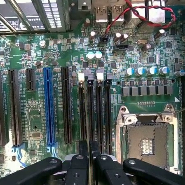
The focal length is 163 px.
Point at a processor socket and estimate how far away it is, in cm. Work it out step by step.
Location: (148, 142)
Endpoints: (115, 141), (177, 138)
Apparent span = sqrt((177 - 115)**2 + (141 - 138)**2) = 62 px
Physical span ~ 7.7 cm
Distance from the camera = focal length * physical span / apparent span = 163 * 7.7 / 62 = 20.2 cm
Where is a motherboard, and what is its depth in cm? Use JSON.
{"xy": [36, 136], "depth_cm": 19.9}
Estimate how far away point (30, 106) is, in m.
0.198
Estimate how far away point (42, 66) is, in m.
0.196
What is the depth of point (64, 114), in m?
0.192
